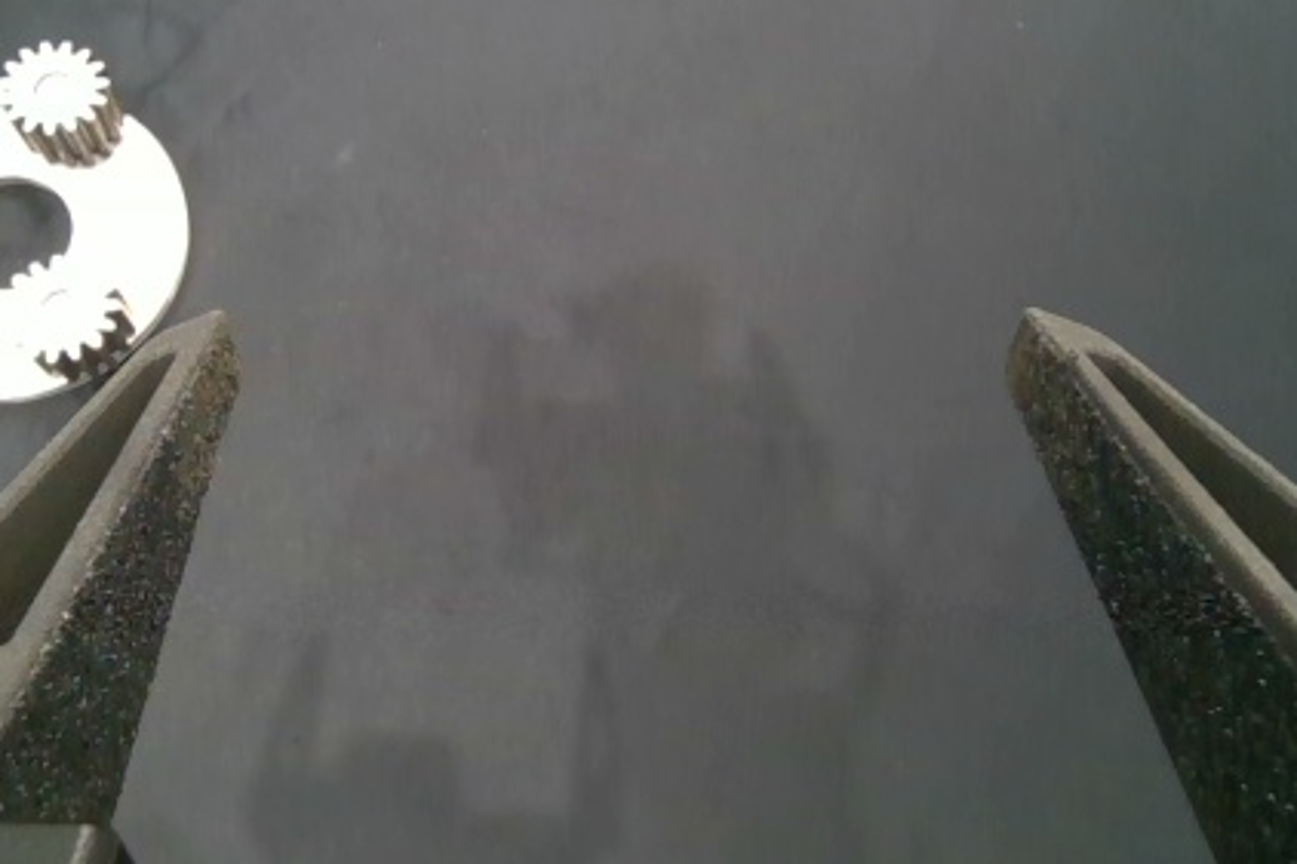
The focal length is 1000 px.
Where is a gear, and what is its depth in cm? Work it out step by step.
Location: (56, 90)
Edge pixels: (61, 44), (61, 164)
Size in pixels = 164 - 44 = 120 px
Real size ~ 4.6 cm
Distance = focal length * real size / size in pixels = 1000 * 4.6 / 120 = 38.3 cm
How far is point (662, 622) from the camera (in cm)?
38.6
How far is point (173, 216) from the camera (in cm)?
40.7
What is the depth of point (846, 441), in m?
0.417
